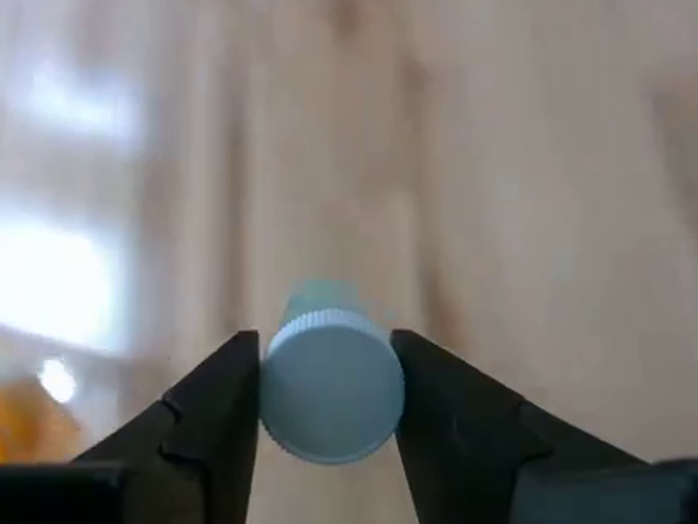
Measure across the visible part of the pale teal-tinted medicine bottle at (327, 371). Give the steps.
True size ≈ 2.3 cm
Opposite edges: (261, 371), (400, 371)
Size in the image = 400 − 261 = 139 px
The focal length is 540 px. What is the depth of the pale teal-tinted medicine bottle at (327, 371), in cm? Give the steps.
Distance = focal length × true size / size in the image = 540 × 2.3 / 139 = 8.9 cm
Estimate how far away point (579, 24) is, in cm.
22.6
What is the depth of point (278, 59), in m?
0.309
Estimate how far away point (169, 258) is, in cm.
31.5
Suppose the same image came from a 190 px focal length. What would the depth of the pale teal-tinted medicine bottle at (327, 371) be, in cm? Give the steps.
Distance = focal length × true size / size in the image = 190 × 2.3 / 139 = 3.1 cm
